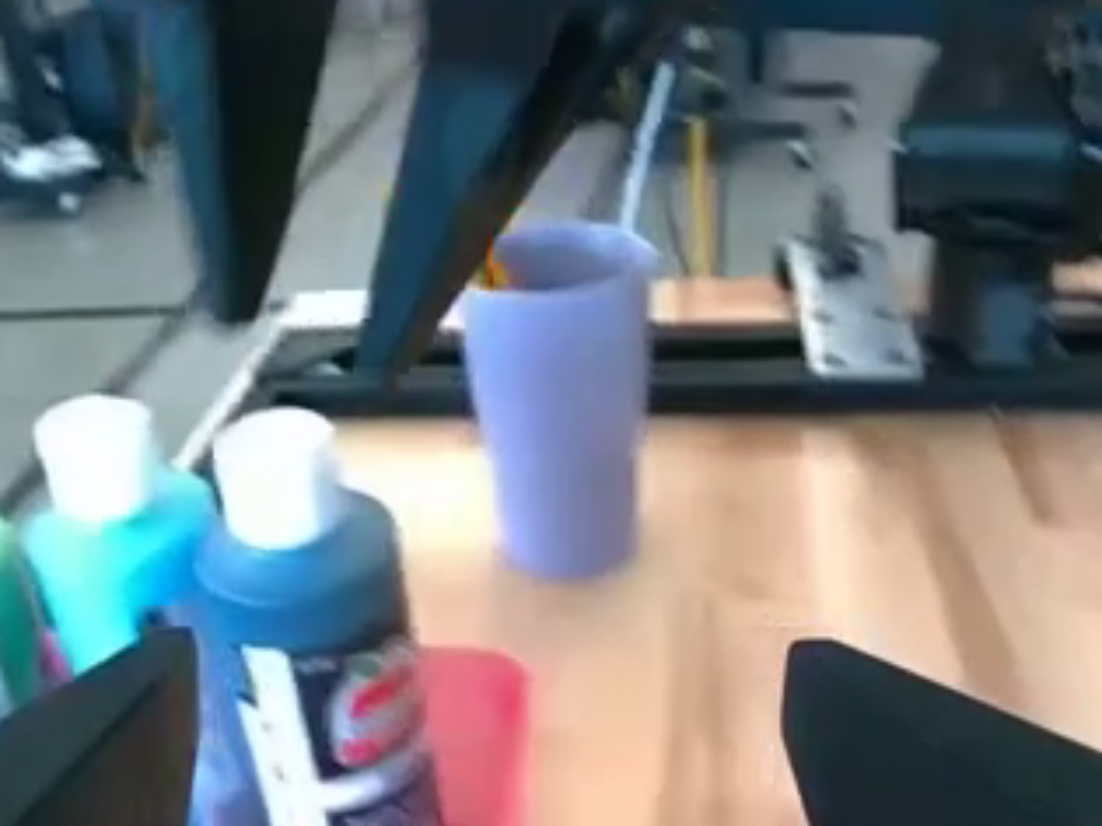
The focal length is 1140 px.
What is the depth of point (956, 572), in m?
0.446
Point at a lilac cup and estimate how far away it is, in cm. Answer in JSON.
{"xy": [557, 327], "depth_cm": 41.1}
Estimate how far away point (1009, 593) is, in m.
0.430
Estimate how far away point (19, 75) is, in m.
3.988
